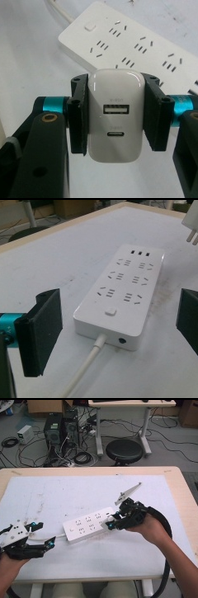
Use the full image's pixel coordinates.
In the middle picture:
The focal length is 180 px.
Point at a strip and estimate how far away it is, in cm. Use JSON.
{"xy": [123, 288], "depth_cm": 25.9}
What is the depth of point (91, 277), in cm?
33.2
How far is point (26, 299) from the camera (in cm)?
29.3
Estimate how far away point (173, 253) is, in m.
0.39
